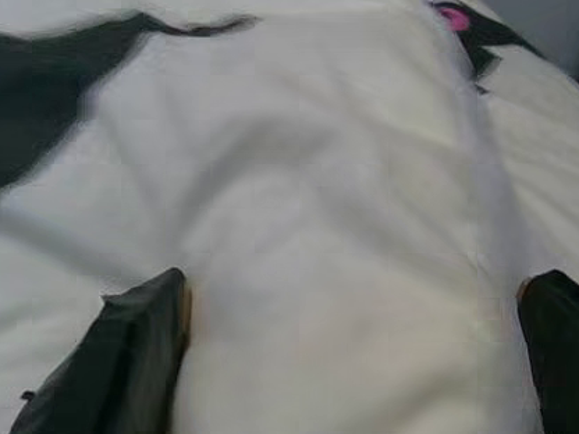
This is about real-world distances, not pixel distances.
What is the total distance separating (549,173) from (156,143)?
22.1 centimetres

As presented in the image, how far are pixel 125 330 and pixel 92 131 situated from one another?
0.243 feet

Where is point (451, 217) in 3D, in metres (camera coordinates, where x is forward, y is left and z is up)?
(0.106, -0.031, 0.000)

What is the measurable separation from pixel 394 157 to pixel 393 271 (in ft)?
0.092

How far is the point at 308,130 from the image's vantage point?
0.120m

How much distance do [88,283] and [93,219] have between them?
15mm

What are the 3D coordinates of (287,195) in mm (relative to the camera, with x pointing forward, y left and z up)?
(108, 0, 4)

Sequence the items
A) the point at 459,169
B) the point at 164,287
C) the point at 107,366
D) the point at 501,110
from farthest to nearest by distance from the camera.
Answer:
the point at 501,110 > the point at 459,169 > the point at 164,287 > the point at 107,366

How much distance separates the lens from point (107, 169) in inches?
5.18

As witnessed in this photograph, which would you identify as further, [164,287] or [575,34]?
[575,34]

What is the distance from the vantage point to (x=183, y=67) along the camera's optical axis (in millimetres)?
150

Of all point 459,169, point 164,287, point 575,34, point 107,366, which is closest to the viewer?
point 107,366

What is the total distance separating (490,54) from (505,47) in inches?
0.80

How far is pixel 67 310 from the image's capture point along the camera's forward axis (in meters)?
0.112

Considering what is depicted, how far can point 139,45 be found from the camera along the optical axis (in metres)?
0.165

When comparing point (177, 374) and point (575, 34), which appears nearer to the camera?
point (177, 374)

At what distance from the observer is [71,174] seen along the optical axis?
13.1 centimetres

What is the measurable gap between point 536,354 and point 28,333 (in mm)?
93

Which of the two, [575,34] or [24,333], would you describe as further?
[575,34]

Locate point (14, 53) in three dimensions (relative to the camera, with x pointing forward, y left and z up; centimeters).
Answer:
(16.1, 7.8, 4.6)

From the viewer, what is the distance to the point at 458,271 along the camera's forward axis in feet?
0.325

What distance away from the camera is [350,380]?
8.5cm

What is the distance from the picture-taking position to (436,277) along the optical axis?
0.320 feet
